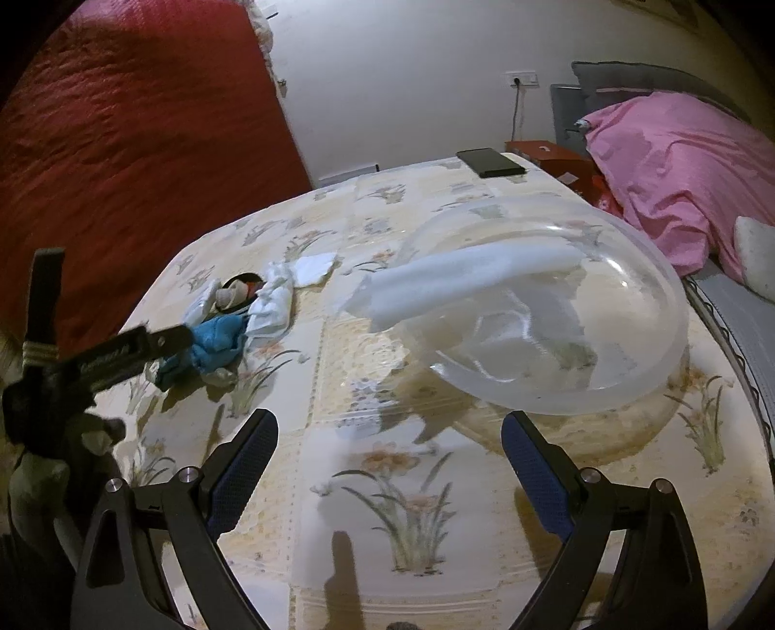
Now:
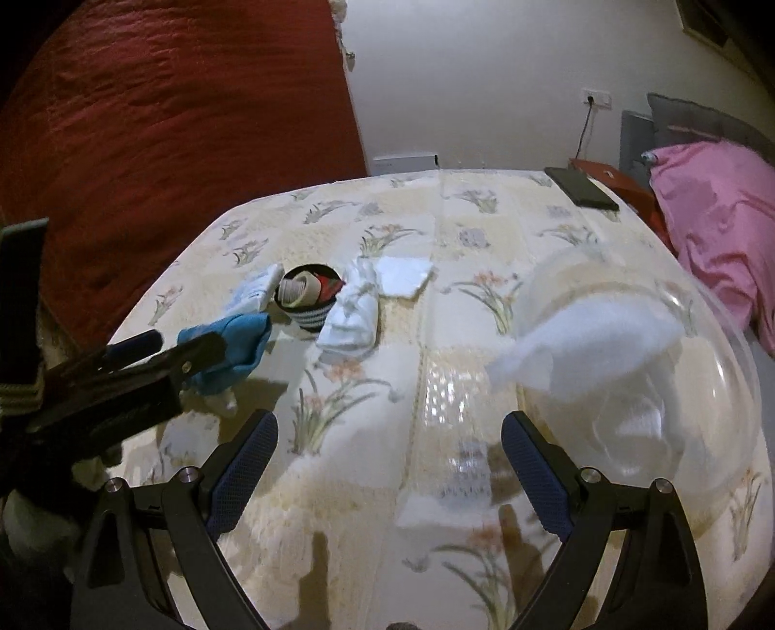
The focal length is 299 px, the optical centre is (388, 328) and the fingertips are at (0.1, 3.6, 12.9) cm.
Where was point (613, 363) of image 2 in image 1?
[451, 282]
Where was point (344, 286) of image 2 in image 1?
[264, 284]
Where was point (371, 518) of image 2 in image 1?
[285, 456]
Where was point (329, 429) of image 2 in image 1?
[255, 393]
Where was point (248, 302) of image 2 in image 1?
[194, 311]
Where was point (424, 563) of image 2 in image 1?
[328, 488]
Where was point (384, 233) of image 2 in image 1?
[304, 240]
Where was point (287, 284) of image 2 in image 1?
[222, 292]
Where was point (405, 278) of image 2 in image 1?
[315, 269]
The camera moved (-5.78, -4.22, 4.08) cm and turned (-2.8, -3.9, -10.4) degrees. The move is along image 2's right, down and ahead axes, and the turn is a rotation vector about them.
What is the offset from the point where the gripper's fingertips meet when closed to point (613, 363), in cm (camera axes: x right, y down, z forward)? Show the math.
Match in image 1: (451, 282)
Lens distortion: too large to triangulate
Depth by eye ≈ 11.2 cm
Right of the camera ≈ 10.8 cm
Down from the camera ≈ 1.6 cm
Offset = (right, down, depth) - fingertips = (10.8, 1.6, 11.2) - (0.1, 3.6, 12.9) = (10.7, -2.0, -1.7) cm
Would the fingertips close on that exact spot? no
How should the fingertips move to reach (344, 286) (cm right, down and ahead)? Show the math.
Match in image 1: (264, 284)
Lens distortion: too large to triangulate
Depth by eye ≈ 24.2 cm
Right of the camera = (x - centre x) × depth / focal length = (344 - 388) × 24.2 / 299 = -3.6 cm
Down from the camera = (y - centre y) × depth / focal length = (286 - 328) × 24.2 / 299 = -3.4 cm
Offset = (right, down, depth) - fingertips = (-3.6, -3.4, 24.2) - (0.1, 3.6, 12.9) = (-3.7, -7.0, 11.3) cm
Would the fingertips close on that exact spot? no
